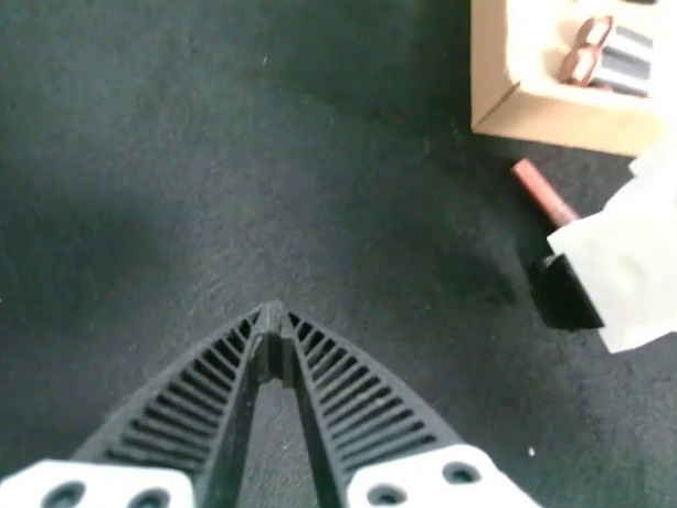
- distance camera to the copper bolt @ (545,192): 22.1cm.
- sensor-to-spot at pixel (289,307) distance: 19.5cm.
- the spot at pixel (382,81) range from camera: 22.5cm.
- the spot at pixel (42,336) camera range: 17.9cm.
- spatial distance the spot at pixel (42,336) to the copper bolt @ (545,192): 20.8cm.
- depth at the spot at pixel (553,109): 21.2cm.
